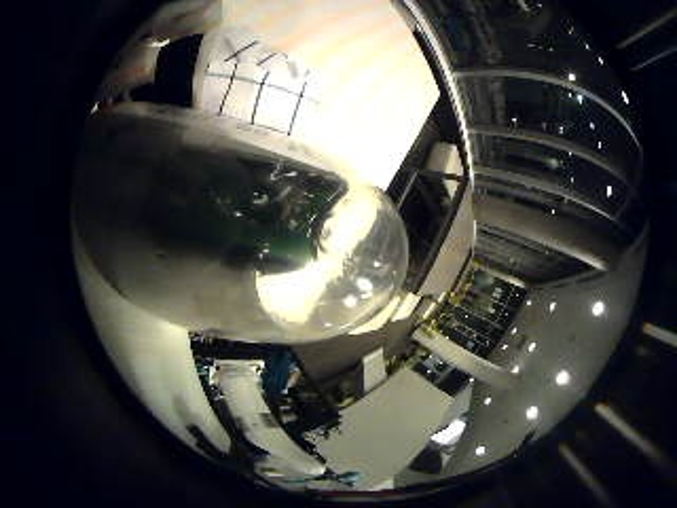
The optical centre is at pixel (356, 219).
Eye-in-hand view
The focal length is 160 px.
Checking: how far is the point at [377, 327] from my camera right now? Around 5.4 feet.
Compare the point at [483, 316] with the point at [470, 94]: which one is closer to the camera? The point at [470, 94].
From the camera, how far is the point at [491, 168]? Around 8.0 feet.
I'm trying to figure out if the point at [415, 263] or the point at [424, 335] is closer to the camera. Which? The point at [415, 263].
Estimate how far from the lens the point at [466, 100] is. Around 5.4 feet.
I need the actual distance from the point at [470, 94] to the point at [491, 168], not the on-screen one. Around 5.0 feet.
